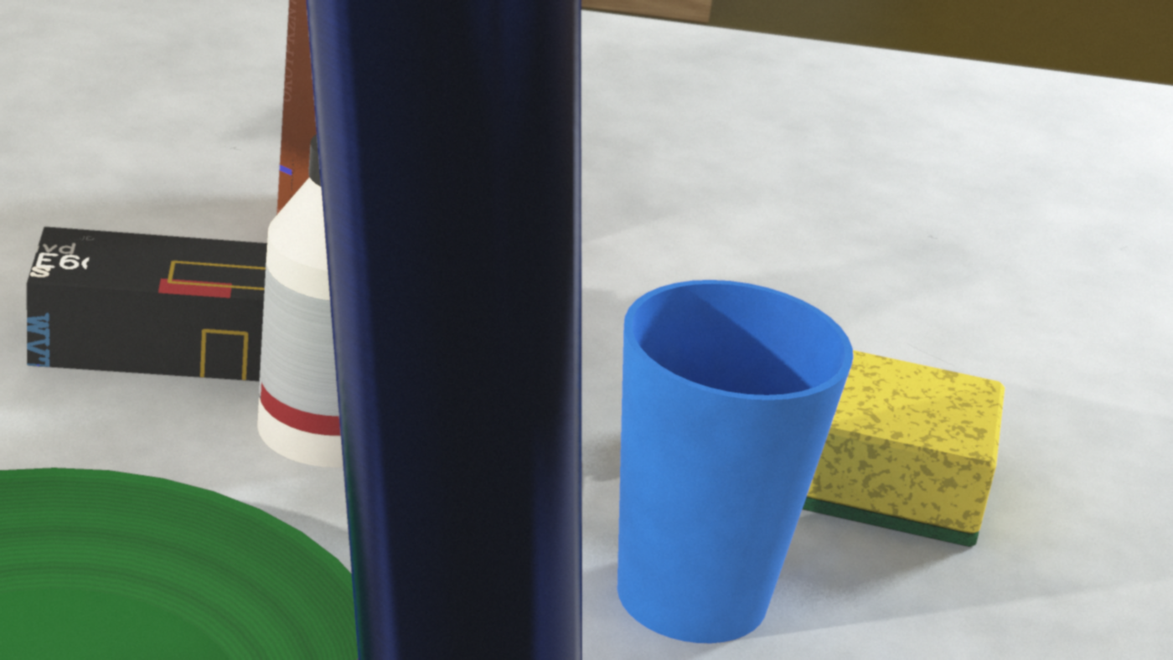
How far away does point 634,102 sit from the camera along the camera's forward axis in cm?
122.9

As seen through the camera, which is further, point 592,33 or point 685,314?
point 592,33

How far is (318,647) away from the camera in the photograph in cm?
77.3

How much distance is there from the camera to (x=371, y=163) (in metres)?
0.40

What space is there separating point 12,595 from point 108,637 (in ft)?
0.14

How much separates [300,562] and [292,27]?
0.906 feet

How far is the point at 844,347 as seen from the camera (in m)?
0.79

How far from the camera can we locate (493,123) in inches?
15.63

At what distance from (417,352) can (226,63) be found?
0.82 m

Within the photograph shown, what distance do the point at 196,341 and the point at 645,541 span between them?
23.0cm

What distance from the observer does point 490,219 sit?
408mm

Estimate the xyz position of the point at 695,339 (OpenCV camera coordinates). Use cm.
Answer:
(4.0, 0.4, 83.0)

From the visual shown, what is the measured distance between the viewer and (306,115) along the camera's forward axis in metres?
0.99

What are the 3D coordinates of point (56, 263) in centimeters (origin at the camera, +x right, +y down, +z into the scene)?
(-21.8, -2.7, 92.4)

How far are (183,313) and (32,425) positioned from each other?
76mm

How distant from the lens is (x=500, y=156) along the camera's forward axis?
15.81 inches

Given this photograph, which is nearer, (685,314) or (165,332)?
(685,314)

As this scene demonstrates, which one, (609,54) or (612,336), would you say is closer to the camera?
(612,336)

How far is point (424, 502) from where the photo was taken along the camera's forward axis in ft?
1.46

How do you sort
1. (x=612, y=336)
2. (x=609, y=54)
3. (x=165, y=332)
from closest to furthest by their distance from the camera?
(x=165, y=332)
(x=612, y=336)
(x=609, y=54)

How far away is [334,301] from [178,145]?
0.70 m

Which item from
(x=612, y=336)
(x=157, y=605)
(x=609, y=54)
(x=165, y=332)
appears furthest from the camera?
(x=609, y=54)

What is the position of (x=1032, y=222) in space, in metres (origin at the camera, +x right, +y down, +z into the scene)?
(0.231, -0.056, 1.160)
